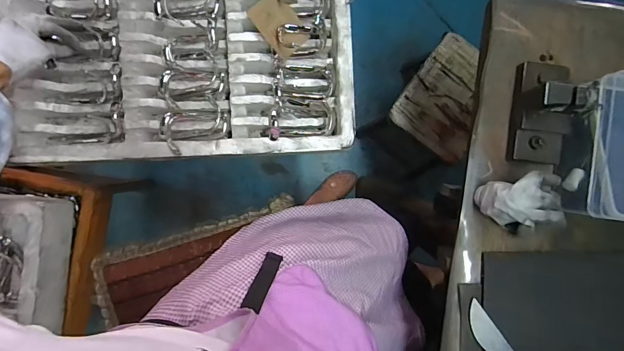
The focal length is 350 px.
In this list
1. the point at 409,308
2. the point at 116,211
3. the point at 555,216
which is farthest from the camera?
the point at 116,211

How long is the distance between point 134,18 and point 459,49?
0.732 meters

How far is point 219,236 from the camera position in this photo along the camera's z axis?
0.628 meters

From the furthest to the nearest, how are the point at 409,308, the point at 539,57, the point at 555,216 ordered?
the point at 409,308
the point at 539,57
the point at 555,216

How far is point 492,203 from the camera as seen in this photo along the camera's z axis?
0.445 meters

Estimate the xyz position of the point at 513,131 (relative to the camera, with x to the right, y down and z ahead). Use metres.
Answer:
(0.272, -0.060, 0.475)

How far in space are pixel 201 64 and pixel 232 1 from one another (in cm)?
11.4

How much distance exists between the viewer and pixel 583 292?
0.552m

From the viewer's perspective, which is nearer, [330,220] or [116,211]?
[330,220]

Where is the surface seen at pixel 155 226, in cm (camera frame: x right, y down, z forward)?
(-54.8, 17.8, 123.4)

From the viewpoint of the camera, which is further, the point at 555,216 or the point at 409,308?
the point at 409,308

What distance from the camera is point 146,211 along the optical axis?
4.013ft

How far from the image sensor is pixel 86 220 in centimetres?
68.1

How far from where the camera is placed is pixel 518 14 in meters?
0.490

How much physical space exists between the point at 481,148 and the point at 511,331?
15.30 inches

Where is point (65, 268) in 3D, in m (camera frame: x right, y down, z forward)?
(-0.431, 0.164, 0.617)

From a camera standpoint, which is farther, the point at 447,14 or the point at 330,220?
the point at 447,14

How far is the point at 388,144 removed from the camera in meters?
1.280

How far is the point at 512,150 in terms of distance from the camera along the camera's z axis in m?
0.474

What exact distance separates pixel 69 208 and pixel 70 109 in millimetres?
171

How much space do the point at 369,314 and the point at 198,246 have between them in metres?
0.311

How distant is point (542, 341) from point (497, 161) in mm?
362

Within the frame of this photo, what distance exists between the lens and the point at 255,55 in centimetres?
57.4
